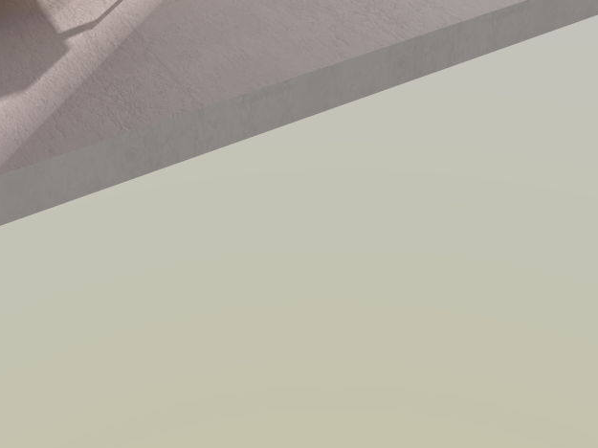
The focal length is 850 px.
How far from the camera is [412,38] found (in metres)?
2.89

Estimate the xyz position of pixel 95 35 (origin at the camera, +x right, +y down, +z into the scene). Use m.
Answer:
(-0.73, -0.67, 2.98)

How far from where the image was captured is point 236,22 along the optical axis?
3.01 meters

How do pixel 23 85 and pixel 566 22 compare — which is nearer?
pixel 23 85

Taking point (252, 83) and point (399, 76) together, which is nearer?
point (252, 83)

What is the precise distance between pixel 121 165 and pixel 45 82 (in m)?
0.44

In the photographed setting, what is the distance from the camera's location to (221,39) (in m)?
2.93

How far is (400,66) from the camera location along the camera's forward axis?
2.94m

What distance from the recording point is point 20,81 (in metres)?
2.77

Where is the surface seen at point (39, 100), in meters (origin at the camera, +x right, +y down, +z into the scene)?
(-0.83, -0.40, 2.69)

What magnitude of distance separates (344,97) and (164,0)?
2.72 feet

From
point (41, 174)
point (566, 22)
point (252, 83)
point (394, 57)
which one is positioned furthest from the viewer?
point (566, 22)

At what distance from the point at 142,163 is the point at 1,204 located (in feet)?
1.43

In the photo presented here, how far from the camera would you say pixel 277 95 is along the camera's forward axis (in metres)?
2.74

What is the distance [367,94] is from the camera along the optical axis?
9.64ft

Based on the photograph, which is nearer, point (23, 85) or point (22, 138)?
point (22, 138)

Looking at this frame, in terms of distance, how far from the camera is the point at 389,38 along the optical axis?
289cm

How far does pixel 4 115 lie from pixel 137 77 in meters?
0.44

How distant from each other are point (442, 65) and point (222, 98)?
0.87 m

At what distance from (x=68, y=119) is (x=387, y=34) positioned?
112 centimetres

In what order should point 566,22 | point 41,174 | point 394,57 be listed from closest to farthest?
point 41,174, point 394,57, point 566,22

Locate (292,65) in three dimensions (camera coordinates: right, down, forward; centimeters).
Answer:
(-2, -52, 278)

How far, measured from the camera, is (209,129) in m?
2.68
